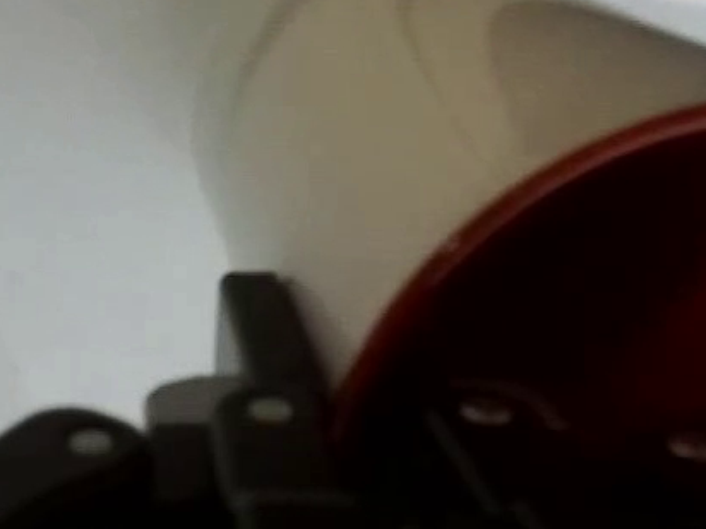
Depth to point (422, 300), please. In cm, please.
14.1

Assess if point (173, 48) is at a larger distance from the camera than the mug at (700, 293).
Yes.

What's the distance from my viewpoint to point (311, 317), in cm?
15.7

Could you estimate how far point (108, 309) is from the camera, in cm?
26.7

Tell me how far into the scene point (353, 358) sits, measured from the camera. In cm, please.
14.3

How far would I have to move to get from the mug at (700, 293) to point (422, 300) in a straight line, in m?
0.073

